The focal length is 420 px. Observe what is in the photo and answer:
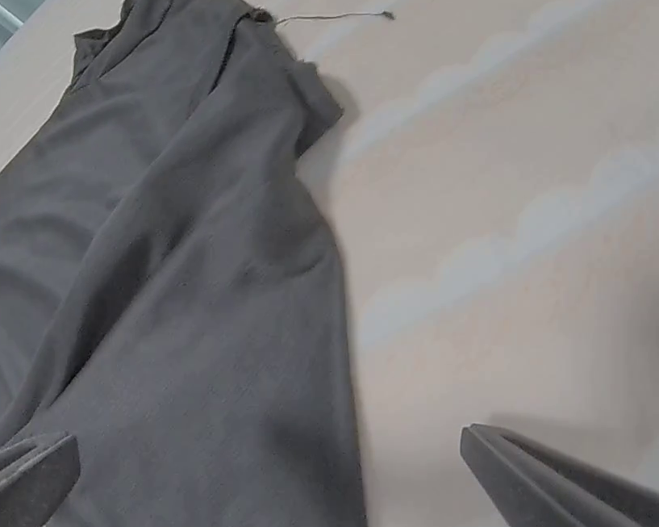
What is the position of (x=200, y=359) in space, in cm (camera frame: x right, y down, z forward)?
(-4.9, 3.8, 15.5)

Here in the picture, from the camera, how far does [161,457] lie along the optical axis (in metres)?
0.146

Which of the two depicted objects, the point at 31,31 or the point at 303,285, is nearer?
the point at 303,285

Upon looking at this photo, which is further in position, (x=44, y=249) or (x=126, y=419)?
(x=44, y=249)

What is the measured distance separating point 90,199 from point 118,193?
1.22 inches

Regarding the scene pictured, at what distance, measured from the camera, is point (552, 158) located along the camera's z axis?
13.3 centimetres

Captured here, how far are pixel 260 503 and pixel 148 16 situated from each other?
0.370 meters

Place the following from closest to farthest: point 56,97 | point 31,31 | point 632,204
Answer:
point 632,204, point 56,97, point 31,31

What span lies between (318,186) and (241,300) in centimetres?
5.7

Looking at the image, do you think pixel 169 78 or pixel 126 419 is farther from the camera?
pixel 169 78

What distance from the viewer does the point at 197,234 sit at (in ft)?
0.560

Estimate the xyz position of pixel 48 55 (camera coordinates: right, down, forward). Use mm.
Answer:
(-451, -340, 536)

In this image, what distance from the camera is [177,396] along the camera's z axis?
15.3 centimetres

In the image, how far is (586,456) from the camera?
9.9 centimetres

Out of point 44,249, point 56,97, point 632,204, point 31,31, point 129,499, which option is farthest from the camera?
point 31,31

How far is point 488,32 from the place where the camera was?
0.543ft

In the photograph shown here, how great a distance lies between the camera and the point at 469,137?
151 millimetres

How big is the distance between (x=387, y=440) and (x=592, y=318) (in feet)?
0.223

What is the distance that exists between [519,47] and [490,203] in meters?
0.074

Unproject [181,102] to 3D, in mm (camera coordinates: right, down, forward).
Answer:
(-91, -101, 241)

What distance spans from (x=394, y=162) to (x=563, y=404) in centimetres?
10.2

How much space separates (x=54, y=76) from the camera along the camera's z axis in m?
0.449

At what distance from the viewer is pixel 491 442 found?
8.9 cm
